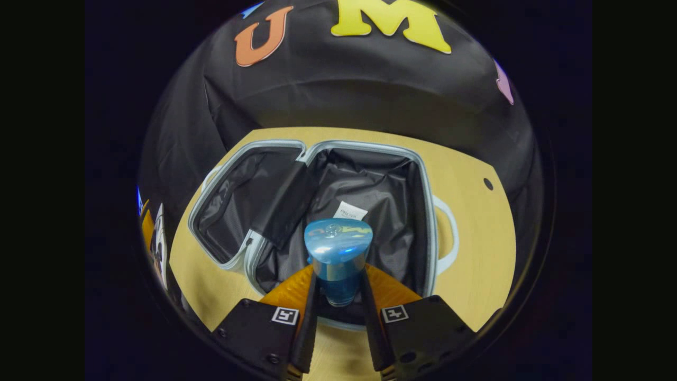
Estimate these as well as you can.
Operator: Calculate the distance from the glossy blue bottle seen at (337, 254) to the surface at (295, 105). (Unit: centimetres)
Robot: About 60 centimetres.
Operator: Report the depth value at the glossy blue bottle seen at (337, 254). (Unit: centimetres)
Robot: About 9 centimetres.
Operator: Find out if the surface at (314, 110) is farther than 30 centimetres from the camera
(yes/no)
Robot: Yes.
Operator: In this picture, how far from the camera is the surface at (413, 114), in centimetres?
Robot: About 48 centimetres.
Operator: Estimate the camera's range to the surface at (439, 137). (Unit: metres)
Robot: About 0.52 metres.
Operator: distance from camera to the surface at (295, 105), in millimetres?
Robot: About 491 millimetres.
